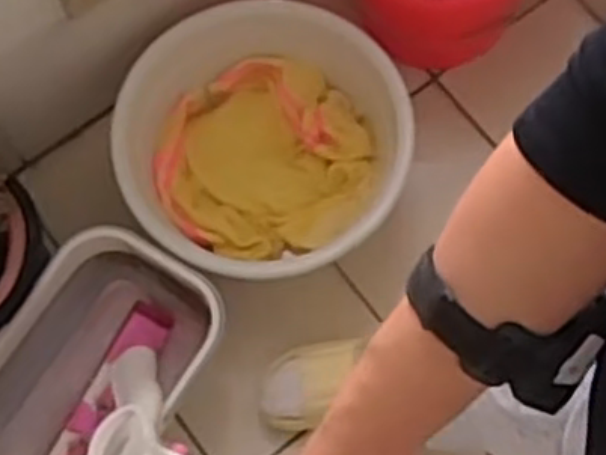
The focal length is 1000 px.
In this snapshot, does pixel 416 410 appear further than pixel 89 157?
No

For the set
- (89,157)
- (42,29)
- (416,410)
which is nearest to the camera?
(416,410)

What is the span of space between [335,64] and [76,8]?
1.114 ft

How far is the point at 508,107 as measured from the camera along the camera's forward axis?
1.419 m

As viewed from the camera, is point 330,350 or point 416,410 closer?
point 416,410

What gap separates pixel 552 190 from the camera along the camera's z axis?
0.391 m

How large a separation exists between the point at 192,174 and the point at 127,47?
183 mm

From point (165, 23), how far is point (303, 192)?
28.5 centimetres

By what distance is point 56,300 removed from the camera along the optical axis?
4.012ft

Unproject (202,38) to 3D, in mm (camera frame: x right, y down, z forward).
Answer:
(-128, -243, 1291)

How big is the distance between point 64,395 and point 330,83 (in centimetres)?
53.4

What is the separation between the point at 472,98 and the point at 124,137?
49.0 cm

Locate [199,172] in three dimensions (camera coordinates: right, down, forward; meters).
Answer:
(-0.134, -0.072, 1.311)

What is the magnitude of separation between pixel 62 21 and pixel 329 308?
0.528 m

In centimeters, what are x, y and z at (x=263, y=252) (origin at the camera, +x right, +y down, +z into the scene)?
(-5.0, 3.1, 127.4)

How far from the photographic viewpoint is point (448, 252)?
0.425 metres

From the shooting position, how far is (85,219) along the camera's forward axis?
4.628 ft

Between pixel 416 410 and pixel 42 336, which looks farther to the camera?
pixel 42 336

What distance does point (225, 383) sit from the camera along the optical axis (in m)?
1.401

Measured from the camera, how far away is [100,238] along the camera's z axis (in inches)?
47.62

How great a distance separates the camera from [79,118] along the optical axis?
134.3 cm

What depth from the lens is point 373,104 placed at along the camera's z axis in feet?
4.292

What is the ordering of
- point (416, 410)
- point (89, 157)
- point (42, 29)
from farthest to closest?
point (89, 157) > point (42, 29) > point (416, 410)
